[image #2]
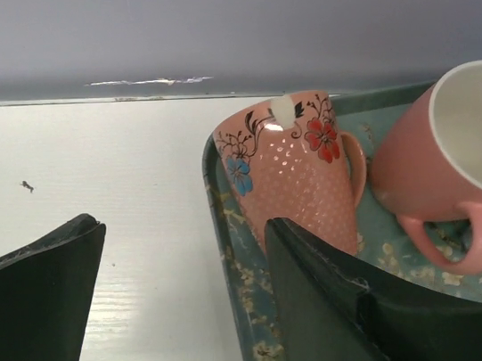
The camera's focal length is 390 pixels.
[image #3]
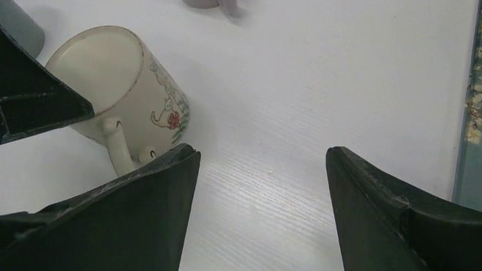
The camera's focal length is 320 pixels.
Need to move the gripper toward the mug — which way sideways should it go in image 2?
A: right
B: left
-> A
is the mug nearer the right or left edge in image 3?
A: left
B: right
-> A
